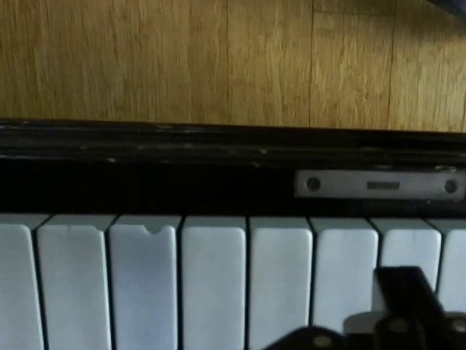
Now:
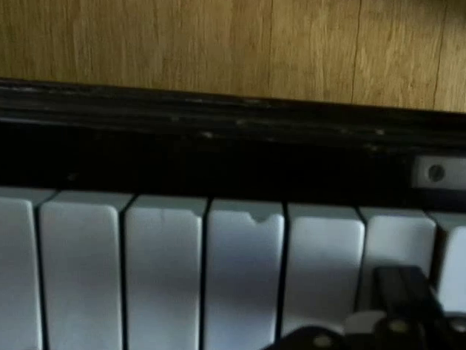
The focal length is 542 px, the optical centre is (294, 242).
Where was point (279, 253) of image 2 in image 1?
[174, 259]
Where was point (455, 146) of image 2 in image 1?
[329, 160]
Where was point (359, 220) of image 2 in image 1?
[243, 227]
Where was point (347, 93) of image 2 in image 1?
[304, 107]
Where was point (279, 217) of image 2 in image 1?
[171, 229]
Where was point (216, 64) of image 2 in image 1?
[176, 84]
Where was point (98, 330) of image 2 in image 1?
[21, 333]
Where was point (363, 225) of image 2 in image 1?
[245, 231]
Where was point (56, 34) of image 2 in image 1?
[18, 62]
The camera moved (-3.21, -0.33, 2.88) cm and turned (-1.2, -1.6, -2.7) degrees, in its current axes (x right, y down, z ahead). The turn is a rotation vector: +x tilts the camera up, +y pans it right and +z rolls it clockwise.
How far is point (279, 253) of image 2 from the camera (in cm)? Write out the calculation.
Match in image 1: (174, 259)
Lens distortion: small
With the camera's turn undone = (174, 259) rotated by (1.2, 1.6, 2.7) degrees = (189, 242)
Shift in x = 189 - 279 = -90 px
Pixels from centre = 189 - 294 = -105 px
Depth = (focal length * move right - pixels from centre * move ahead) / shift = (542 * (-3.21) - (-105) * 2.88) / (-90) = (-1739.82 - (-302.4)) / (-90) = -1437.42 / (-90) = 16.0 cm
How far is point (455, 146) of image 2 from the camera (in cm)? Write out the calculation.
Match in image 1: (329, 160)
Lens distortion: small
With the camera's turn undone = (329, 160) rotated by (1.2, 1.6, 2.7) degrees = (348, 150)
Shift in x = 348 - 455 = -107 px
Pixels from centre = 348 - 294 = 54 px
Depth = (focal length * move right - pixels from centre * move ahead) / shift = (542 * (-3.21) - 54 * 2.88) / (-107) = (-1739.82 - 155.52) / (-107) = -1895.34 / (-107) = 17.7 cm
